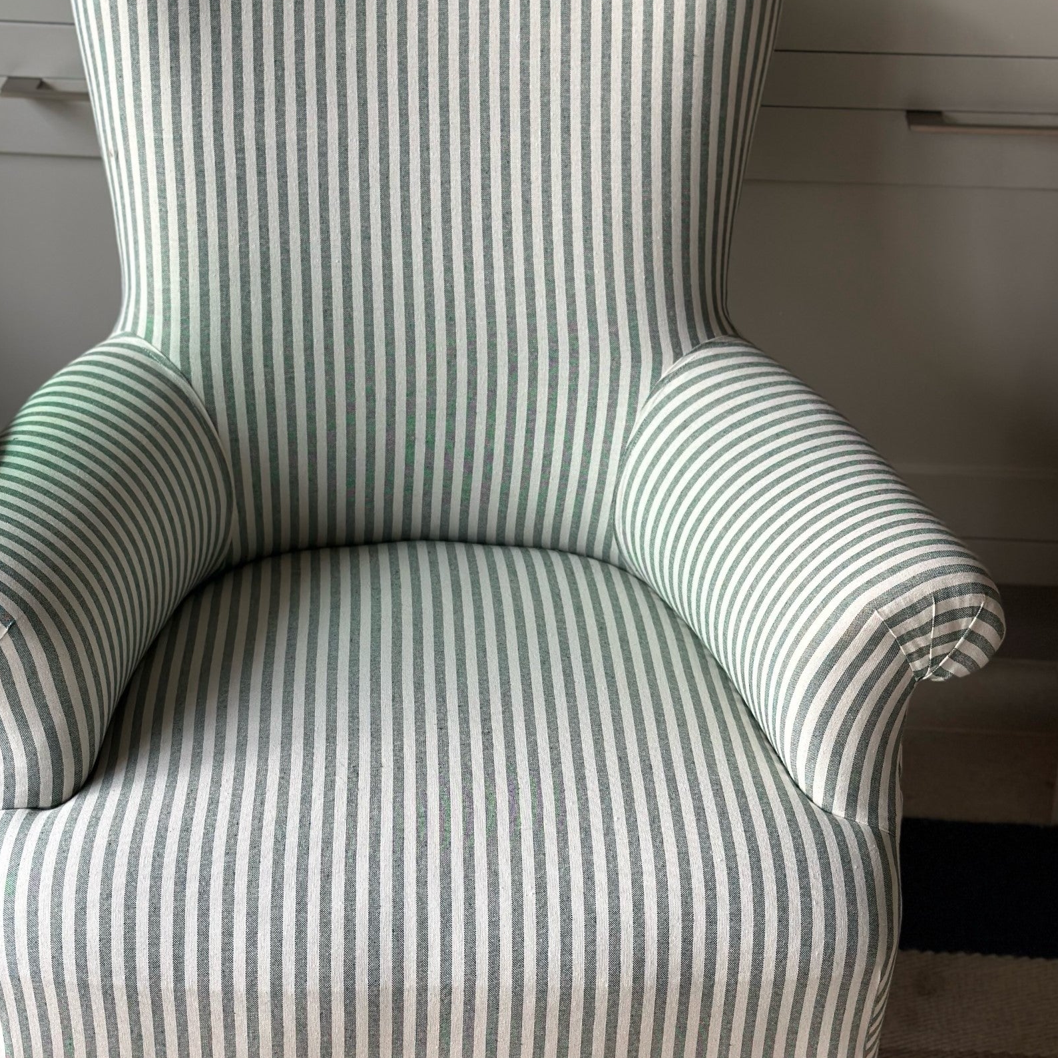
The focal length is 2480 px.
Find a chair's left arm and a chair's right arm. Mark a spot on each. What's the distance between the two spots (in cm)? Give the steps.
Chair's left arm: pixel (797, 568), depth ≈ 175.1 cm
Chair's right arm: pixel (61, 570), depth ≈ 172.4 cm
Offset across the image ≈ 51.6 cm
Depth offset = 175.1 - 172.4 = 2.7 cm
Distance = √(offset across the image² + depth offset²) = √(51.6² + 2.7²) = 51.7 cm
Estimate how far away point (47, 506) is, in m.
1.764
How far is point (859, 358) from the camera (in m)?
2.368
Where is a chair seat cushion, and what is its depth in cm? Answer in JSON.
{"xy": [426, 870], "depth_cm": 168.0}
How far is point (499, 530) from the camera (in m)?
2.027
